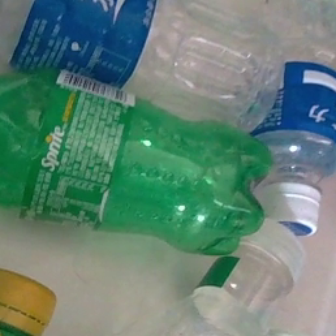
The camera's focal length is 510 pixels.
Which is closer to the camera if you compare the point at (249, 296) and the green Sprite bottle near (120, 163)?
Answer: The green Sprite bottle near (120, 163).
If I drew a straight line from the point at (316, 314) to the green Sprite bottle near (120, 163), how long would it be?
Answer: 0.173 metres.
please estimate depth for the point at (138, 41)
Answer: 0.223 metres.
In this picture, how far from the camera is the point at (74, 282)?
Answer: 0.242 metres.
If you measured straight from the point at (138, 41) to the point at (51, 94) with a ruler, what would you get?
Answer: 0.046 metres.
